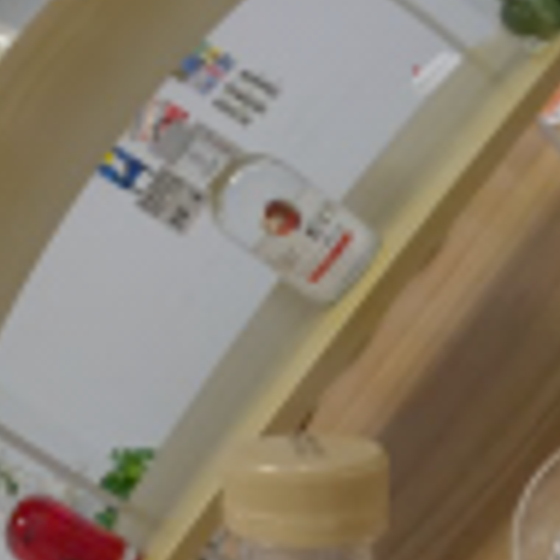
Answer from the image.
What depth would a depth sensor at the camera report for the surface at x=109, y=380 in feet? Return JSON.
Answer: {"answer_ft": 6.6}
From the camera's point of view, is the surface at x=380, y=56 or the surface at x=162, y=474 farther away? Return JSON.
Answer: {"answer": "surface at x=380, y=56"}
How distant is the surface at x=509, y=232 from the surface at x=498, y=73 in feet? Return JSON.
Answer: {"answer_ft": 0.9}
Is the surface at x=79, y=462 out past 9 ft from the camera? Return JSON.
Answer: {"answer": false}
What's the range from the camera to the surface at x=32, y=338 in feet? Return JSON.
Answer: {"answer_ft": 6.4}
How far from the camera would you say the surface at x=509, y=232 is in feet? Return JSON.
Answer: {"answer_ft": 1.6}
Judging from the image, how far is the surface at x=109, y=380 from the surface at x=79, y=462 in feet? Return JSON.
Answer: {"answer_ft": 1.2}
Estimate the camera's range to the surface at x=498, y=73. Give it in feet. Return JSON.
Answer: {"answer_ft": 0.8}
